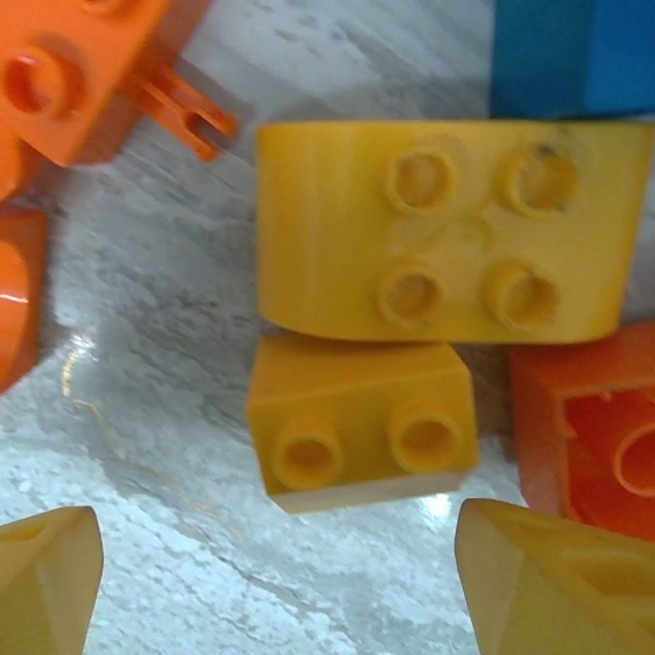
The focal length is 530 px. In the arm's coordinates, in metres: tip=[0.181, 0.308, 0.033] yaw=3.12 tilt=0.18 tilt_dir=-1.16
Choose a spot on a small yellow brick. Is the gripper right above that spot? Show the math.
Small yellow brick: pixel (360, 418)
Going straight down, the gripper lands at: (285, 473)
Gap right in the image ≈ 0.012 m
Gap up in the image ≈ 0.027 m
Image right, in the arm's axes = (cos(yaw), sin(yaw)) = (cos(3.12), sin(3.12)) = (-1.000, 0.022)
Image up, in the arm's axes = (-sin(yaw), cos(yaw)) = (-0.022, -1.000)
Move = gap right × image right + gap up × image up = 0.012 × (-1.000, 0.022) + 0.027 × (-0.022, -1.000) = (-0.013, -0.027) m
Target = tip + move = (0.181, 0.308) + (-0.013, -0.027) = (0.168, 0.281) m
Length of the move = √((-0.013)² + (-0.027)²) = 0.030 m
Lined up (within 0.02 m)? 0.030 ≥ 0.02, so no
